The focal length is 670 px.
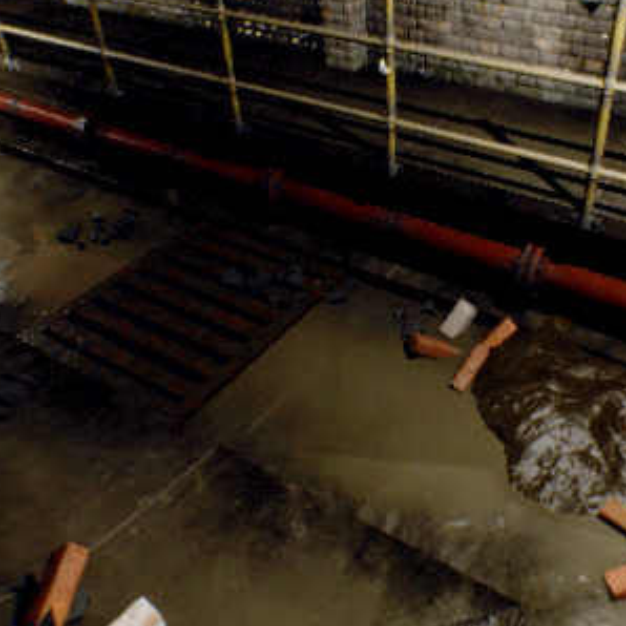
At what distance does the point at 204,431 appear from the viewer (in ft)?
12.7

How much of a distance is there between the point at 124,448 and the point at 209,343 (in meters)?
0.93

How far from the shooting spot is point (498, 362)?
155 inches

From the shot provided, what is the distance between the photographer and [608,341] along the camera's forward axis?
3.89 m

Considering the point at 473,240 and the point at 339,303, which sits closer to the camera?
the point at 473,240

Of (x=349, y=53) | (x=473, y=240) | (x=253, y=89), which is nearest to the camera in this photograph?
(x=473, y=240)

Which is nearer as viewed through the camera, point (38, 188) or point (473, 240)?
point (473, 240)

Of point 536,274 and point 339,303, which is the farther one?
point 339,303

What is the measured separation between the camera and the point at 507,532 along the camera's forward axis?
3.17 meters

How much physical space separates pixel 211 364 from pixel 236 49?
3138 mm

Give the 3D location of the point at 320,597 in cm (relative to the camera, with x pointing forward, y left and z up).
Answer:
(290, -6, -116)

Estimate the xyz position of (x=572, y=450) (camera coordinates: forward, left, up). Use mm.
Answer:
(3319, -1334, -694)

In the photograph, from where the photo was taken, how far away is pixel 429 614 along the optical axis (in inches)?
110

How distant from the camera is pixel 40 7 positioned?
729 cm

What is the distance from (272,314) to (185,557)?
1.81 metres

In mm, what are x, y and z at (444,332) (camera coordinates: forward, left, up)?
(4293, -874, -118)

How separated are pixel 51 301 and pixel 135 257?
25.9 inches

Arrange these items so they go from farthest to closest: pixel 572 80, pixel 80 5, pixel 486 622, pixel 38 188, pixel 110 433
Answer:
pixel 80 5, pixel 38 188, pixel 110 433, pixel 572 80, pixel 486 622

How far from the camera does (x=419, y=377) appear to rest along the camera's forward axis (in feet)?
13.2

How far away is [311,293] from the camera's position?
467cm

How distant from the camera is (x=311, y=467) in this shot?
3603mm

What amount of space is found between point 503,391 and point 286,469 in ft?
4.13

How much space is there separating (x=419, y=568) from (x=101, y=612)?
49.4 inches
